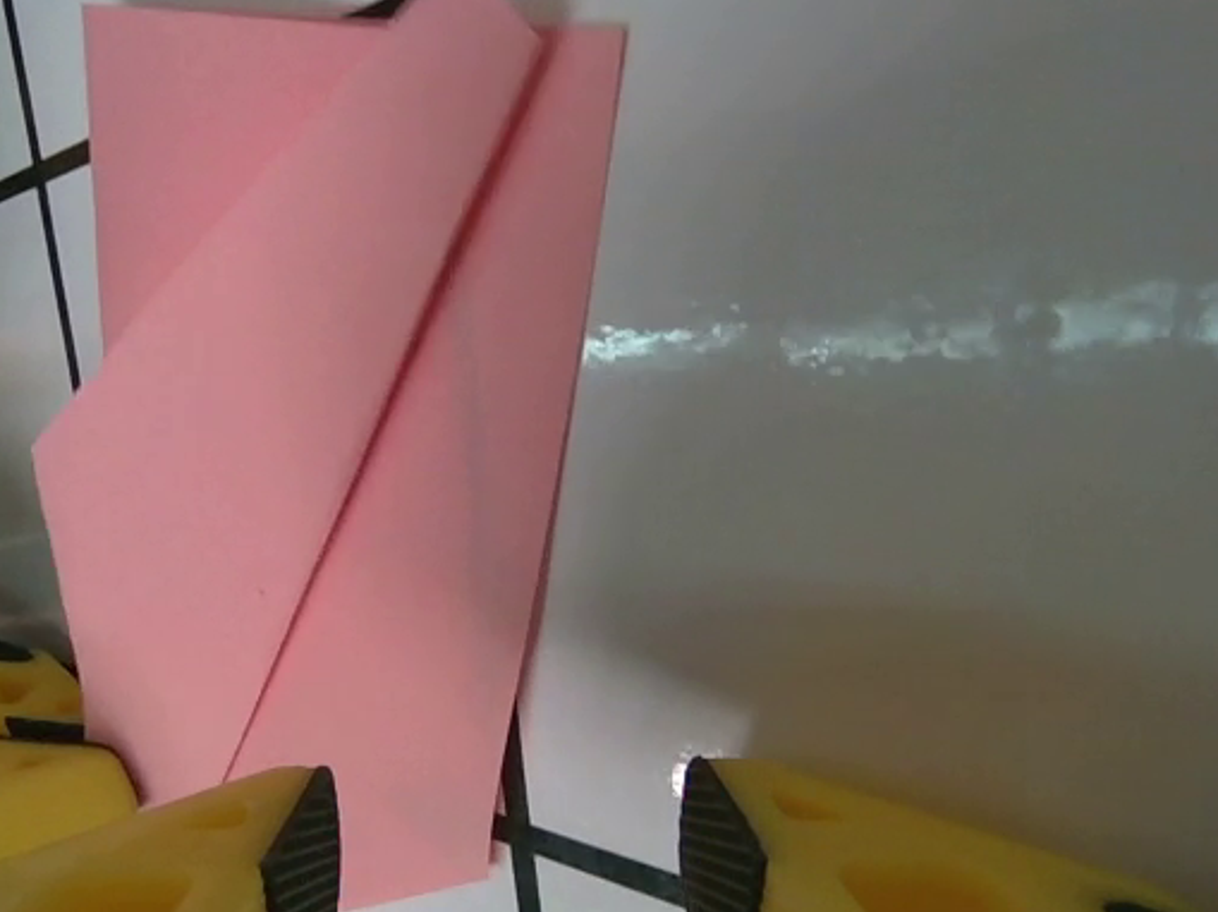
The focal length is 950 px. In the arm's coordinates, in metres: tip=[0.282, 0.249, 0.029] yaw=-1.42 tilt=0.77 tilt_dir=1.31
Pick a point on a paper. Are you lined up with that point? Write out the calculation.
Paper: at (350, 429)
Going straight down, the gripper lands at: (614, 746)
Error right in the image ≈ -0.036 m
Error up in the image ≈ 0.034 m
Image right, in the arm's axes = (cos(yaw), sin(yaw)) = (cos(-1.42), sin(-1.42)) = (0.150, -0.989)
Image up, in the arm's axes = (-sin(yaw), cos(yaw)) = (0.989, 0.150)
Move = error right × image right + error up × image up = -0.036 × (0.150, -0.989) + 0.034 × (0.989, 0.150) = (0.028, 0.041) m
New position = tip + move = (0.282, 0.249) + (0.028, 0.041) = (0.310, 0.290) m
Distance to move = √(0.028² + 0.041²) = 0.050 m
Lined up (within 0.02 m)? 0.050 ≥ 0.02, so no
